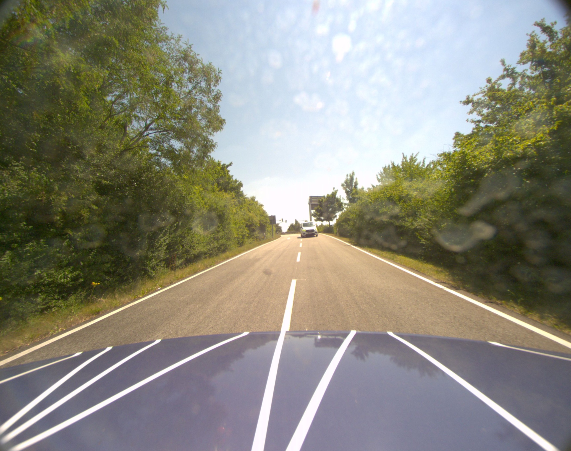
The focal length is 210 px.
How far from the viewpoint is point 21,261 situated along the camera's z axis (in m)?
4.21

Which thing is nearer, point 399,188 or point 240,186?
point 399,188

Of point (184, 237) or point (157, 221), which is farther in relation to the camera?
point (184, 237)

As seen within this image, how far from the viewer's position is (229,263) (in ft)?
32.8

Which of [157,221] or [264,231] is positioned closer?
[157,221]

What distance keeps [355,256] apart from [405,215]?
3803 millimetres

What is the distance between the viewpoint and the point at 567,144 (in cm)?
403

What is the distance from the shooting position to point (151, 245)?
7408mm

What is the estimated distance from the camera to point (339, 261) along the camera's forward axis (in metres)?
8.96

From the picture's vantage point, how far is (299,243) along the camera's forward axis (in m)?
18.0

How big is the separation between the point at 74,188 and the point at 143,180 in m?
2.06

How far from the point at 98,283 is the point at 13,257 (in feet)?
5.54

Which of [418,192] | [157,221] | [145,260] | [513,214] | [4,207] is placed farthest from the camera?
[418,192]

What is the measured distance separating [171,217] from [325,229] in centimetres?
3220

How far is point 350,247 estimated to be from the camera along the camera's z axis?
515 inches

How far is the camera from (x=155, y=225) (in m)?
7.49

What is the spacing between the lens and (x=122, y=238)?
6.72 metres

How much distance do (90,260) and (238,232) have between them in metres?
13.2

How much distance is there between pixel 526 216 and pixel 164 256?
10926 mm

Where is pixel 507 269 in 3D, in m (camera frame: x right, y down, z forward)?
(6.80, 1.34, 6.41)

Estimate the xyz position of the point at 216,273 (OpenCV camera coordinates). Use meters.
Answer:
(-2.59, 1.81, 7.80)

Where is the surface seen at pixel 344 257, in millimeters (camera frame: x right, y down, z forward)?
(2799, 1520, 9895)

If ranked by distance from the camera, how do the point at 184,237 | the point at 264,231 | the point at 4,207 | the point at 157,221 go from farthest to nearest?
1. the point at 264,231
2. the point at 184,237
3. the point at 157,221
4. the point at 4,207
